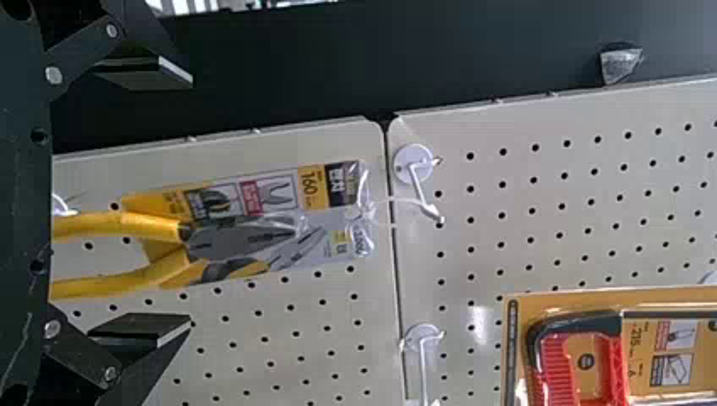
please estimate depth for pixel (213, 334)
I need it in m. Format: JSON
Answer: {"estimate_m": 0.329}
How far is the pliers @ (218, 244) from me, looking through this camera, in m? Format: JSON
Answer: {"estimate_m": 0.208}
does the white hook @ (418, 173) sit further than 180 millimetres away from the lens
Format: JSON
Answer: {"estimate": true}
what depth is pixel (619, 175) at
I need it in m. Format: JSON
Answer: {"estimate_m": 0.331}
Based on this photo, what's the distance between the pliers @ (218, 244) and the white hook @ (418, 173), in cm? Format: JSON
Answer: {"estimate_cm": 16.7}
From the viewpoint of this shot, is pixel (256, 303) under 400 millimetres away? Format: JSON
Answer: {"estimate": true}
